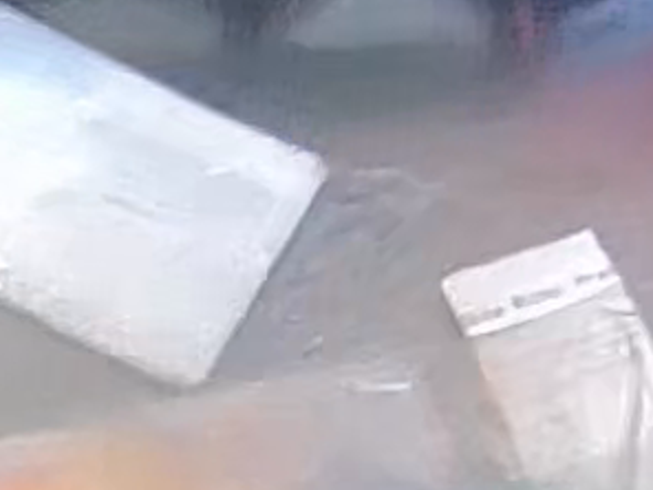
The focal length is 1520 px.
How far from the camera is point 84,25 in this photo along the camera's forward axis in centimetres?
61.6

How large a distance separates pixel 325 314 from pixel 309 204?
43 millimetres

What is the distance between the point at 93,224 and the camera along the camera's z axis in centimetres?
55.9

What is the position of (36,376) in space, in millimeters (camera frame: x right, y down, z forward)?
(-104, 47, 539)

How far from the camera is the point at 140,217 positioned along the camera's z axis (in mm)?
561

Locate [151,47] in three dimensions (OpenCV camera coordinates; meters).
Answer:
(-0.074, -0.083, 0.633)

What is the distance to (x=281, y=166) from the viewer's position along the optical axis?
56.5 cm

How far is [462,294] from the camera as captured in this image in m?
0.547

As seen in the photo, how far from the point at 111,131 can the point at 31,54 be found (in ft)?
0.150

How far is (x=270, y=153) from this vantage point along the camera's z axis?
22.33 inches

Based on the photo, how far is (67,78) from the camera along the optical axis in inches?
22.80

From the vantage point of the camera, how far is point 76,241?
21.89 inches

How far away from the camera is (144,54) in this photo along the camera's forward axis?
2.076ft

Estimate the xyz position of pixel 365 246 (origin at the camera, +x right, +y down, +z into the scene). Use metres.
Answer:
(0.014, 0.000, 0.550)

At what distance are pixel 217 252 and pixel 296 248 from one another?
0.097 ft
